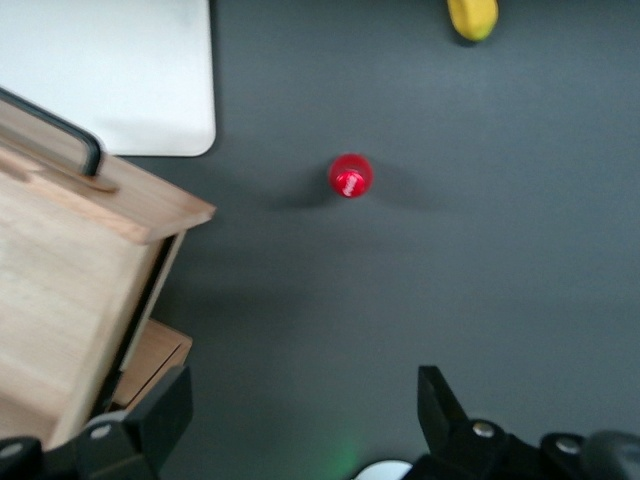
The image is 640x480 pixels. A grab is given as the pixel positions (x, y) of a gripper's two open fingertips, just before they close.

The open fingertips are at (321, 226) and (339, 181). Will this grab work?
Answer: No

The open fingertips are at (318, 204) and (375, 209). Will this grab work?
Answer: No

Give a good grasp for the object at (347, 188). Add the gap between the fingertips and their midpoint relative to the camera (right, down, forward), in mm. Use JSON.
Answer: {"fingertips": [[341, 203], [357, 155]], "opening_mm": 54, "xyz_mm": [27, -66, 418]}

